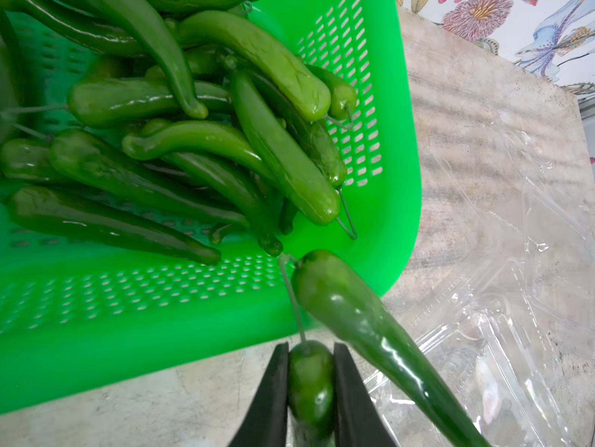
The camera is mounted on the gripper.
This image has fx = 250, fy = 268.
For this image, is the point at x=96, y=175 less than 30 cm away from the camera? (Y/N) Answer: Y.
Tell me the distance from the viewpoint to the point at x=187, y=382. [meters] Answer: 0.171 m.
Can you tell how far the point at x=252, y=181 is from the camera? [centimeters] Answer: 13.9 cm.
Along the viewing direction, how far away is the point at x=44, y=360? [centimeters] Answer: 7.4 cm.
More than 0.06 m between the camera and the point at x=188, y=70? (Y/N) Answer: Y.
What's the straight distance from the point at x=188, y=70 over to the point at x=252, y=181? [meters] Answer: 0.057 m.
